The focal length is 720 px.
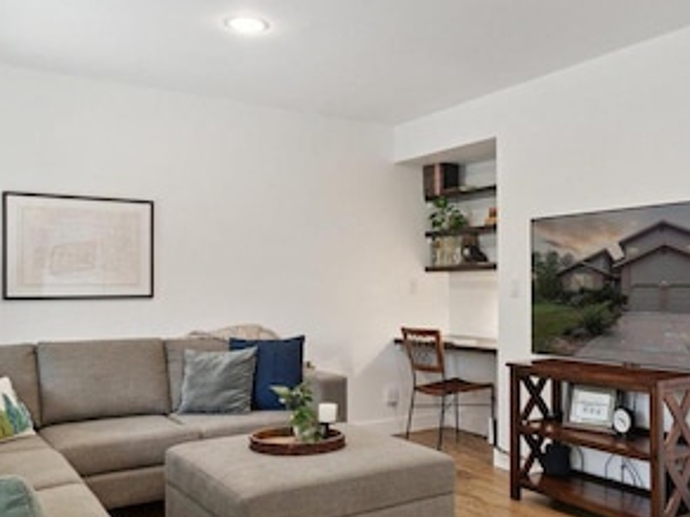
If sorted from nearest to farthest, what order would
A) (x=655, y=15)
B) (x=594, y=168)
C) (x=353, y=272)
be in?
1. (x=655, y=15)
2. (x=594, y=168)
3. (x=353, y=272)

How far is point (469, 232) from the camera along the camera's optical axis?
528 centimetres

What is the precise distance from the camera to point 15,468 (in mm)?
2897

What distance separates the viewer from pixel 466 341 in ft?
17.0

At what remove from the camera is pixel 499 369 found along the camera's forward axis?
4391mm

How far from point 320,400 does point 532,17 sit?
2.38 meters

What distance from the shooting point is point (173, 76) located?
14.5 feet

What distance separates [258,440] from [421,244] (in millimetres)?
2976

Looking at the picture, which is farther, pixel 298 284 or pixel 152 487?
pixel 298 284

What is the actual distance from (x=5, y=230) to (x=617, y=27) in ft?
11.2

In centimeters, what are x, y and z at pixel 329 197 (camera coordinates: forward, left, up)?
(528, 8, 43)

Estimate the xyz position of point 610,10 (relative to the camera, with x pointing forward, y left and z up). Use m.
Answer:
(3.15, -1.19, 1.09)

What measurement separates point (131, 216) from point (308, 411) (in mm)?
2139

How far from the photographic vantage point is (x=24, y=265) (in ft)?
14.1

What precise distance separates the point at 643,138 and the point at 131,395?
10.0 ft

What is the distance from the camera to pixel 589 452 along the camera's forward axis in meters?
3.73

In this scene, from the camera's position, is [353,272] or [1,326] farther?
[353,272]

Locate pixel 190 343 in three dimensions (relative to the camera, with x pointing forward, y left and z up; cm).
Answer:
(438, 90, -52)

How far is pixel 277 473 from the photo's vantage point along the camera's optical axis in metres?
2.59

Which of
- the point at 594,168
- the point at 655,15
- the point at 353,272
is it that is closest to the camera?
the point at 655,15

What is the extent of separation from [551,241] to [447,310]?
1864mm

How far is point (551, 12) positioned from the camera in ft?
10.6

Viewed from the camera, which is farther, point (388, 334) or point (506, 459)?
point (388, 334)
